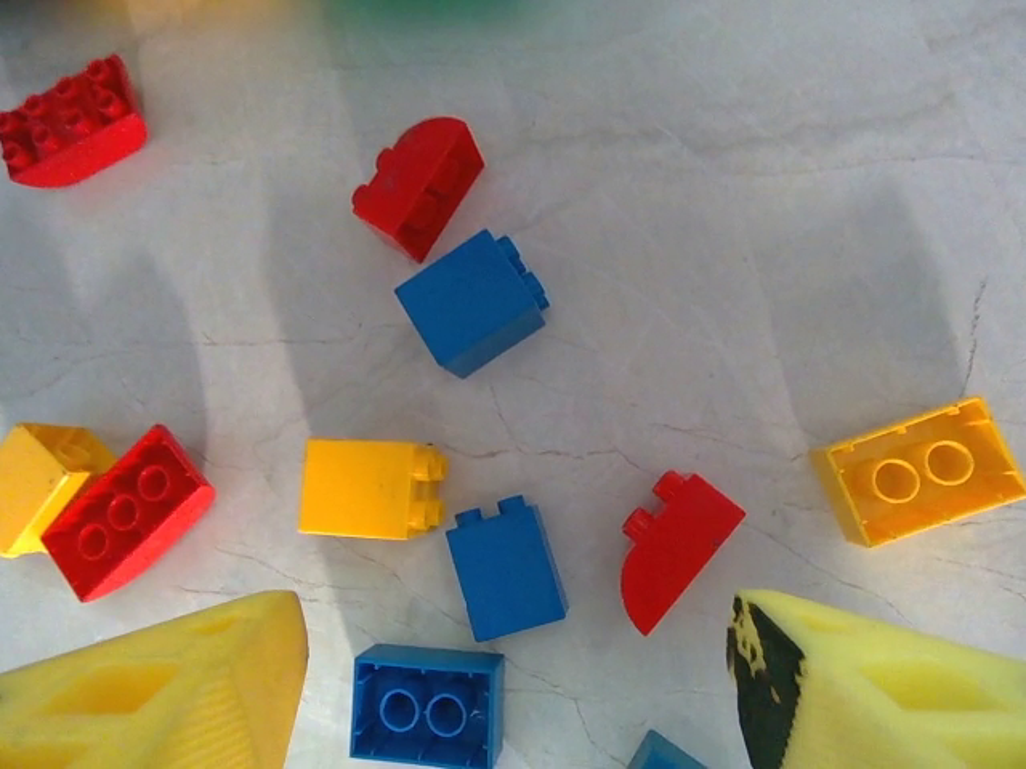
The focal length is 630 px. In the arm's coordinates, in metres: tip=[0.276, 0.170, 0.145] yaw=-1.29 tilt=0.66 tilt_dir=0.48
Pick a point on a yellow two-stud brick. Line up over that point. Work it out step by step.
Yellow two-stud brick: pixel (917, 471)
Where the gripper would land: (571, 553)
Offset right in the picture ≈ 0.107 m
Offset up in the picture ≈ 0.025 m
Picture right, in the arm's axes = (cos(yaw), sin(yaw)) = (cos(-1.29), sin(-1.29)) = (0.277, -0.961)
Picture up, in the arm's axes = (-sin(yaw), cos(yaw)) = (0.961, 0.277)
Move = offset right · picture right + offset up · picture up = 0.107 · (0.277, -0.961) + 0.025 · (0.961, 0.277) = (0.054, -0.096) m
Target = tip + move = (0.276, 0.170) + (0.054, -0.096) = (0.330, 0.074) m
Distance to move = √(0.054² + (-0.096)²) = 0.110 m
Lined up to begin with (within 0.02 m)? 0.110 ≥ 0.02, so no
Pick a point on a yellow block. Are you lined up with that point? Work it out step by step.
Yellow block: pixel (372, 489)
Where the gripper would land: (571, 553)
Offset right in the picture ≈ -0.062 m
Offset up in the picture ≈ 0.023 m
Picture right, in the arm's axes = (cos(yaw), sin(yaw)) = (cos(-1.29), sin(-1.29)) = (0.277, -0.961)
Picture up, in the arm's axes = (-sin(yaw), cos(yaw)) = (0.961, 0.277)
Move = offset right · picture right + offset up · picture up = -0.062 · (0.277, -0.961) + 0.023 · (0.961, 0.277) = (0.005, 0.066) m
Target = tip + move = (0.276, 0.170) + (0.005, 0.066) = (0.281, 0.236) m
Distance to move = √(0.005² + 0.066²) = 0.066 m
Lined up (within 0.02 m)? 0.066 ≥ 0.02, so no
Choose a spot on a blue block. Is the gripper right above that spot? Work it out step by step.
Blue block: pixel (505, 564)
Where the gripper would land: (571, 553)
Offset right in the picture ≈ -0.020 m
Offset up in the picture ≈ -0.002 m
Picture right, in the arm's axes = (cos(yaw), sin(yaw)) = (cos(-1.29), sin(-1.29)) = (0.277, -0.961)
Picture up, in the arm's axes = (-sin(yaw), cos(yaw)) = (0.961, 0.277)
Move = offset right · picture right + offset up · picture up = -0.020 · (0.277, -0.961) + (-0.002) · (0.961, 0.277) = (-0.007, 0.019) m
Target = tip + move = (0.276, 0.170) + (-0.007, 0.019) = (0.269, 0.189) m
Distance to move = √((-0.007)² + 0.019²) = 0.02025 m
Lined up (within 0.02 m)? 0.02025 ≥ 0.02, so no
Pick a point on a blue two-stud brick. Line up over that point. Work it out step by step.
Blue two-stud brick: pixel (425, 705)
Where the gripper would land: (571, 553)
Offset right in the picture ≈ -0.048 m
Offset up in the picture ≈ -0.049 m
Picture right, in the arm's axes = (cos(yaw), sin(yaw)) = (cos(-1.29), sin(-1.29)) = (0.277, -0.961)
Picture up, in the arm's axes = (-sin(yaw), cos(yaw)) = (0.961, 0.277)
Move = offset right · picture right + offset up · picture up = -0.048 · (0.277, -0.961) + (-0.049) · (0.961, 0.277) = (-0.060, 0.033) m
Target = tip + move = (0.276, 0.170) + (-0.060, 0.033) = (0.216, 0.203) m
Distance to move = √((-0.060)² + 0.033²) = 0.068 m
Lined up to begin with (within 0.02 m)? 0.068 ≥ 0.02, so no
